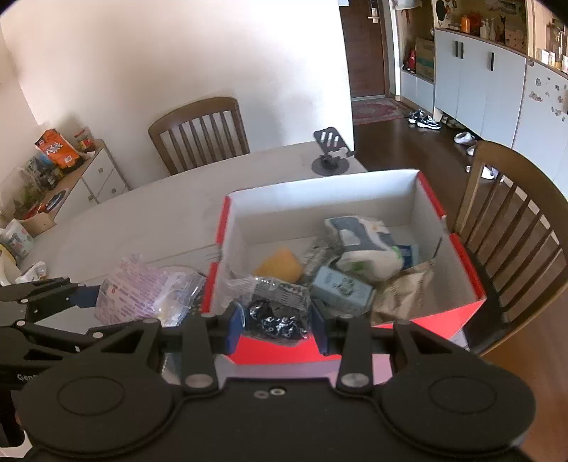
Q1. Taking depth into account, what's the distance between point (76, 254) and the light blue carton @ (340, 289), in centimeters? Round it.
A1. 65cm

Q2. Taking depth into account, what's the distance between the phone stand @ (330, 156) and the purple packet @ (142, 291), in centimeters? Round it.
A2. 43cm

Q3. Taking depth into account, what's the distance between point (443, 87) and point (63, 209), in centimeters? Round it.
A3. 277cm

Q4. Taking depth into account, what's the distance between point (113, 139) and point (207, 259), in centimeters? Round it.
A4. 114cm

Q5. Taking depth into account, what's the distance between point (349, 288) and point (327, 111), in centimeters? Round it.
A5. 117cm

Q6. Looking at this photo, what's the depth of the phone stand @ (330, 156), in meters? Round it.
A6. 0.49m

